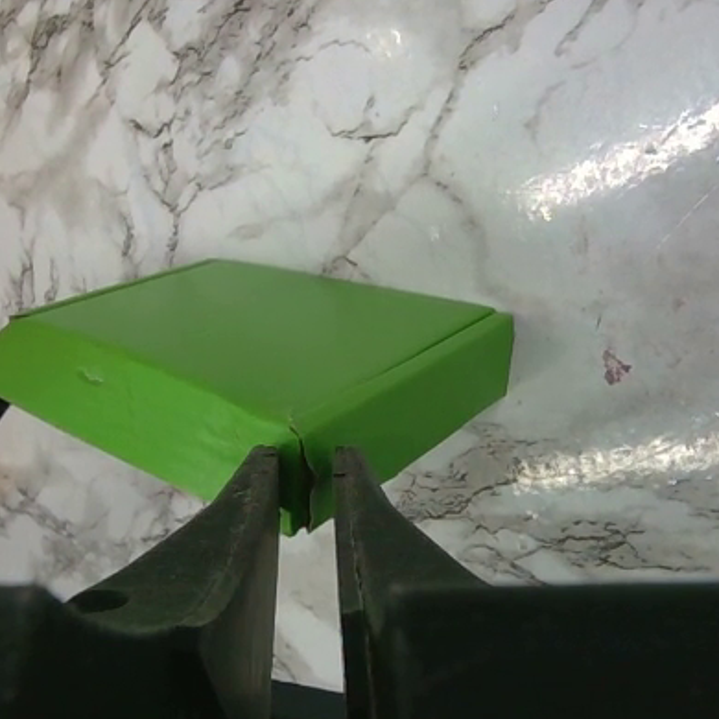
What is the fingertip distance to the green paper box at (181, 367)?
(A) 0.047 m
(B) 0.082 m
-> A
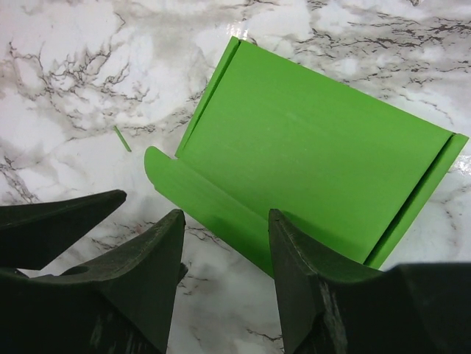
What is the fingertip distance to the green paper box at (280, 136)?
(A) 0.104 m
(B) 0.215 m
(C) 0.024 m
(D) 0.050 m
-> D
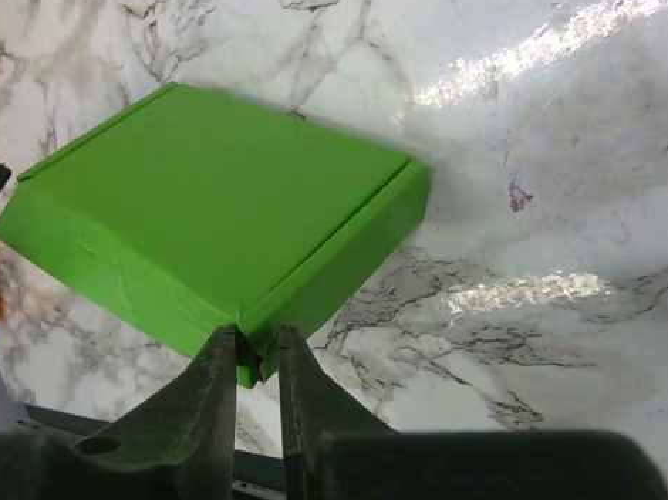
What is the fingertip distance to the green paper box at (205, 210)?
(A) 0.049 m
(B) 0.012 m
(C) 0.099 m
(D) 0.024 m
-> A
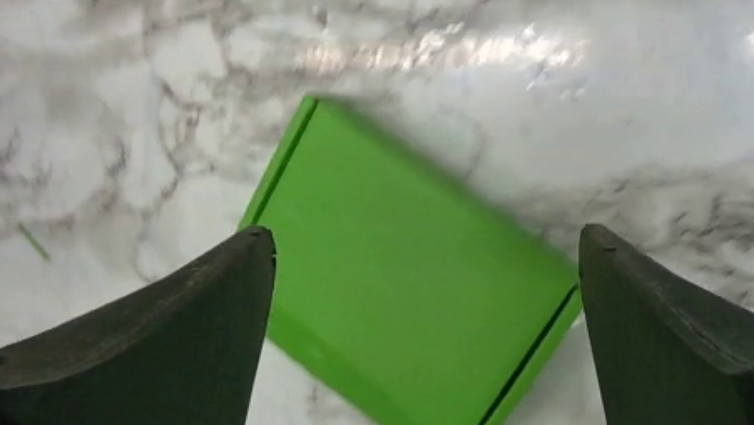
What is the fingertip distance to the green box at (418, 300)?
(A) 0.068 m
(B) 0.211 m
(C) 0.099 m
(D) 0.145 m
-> C
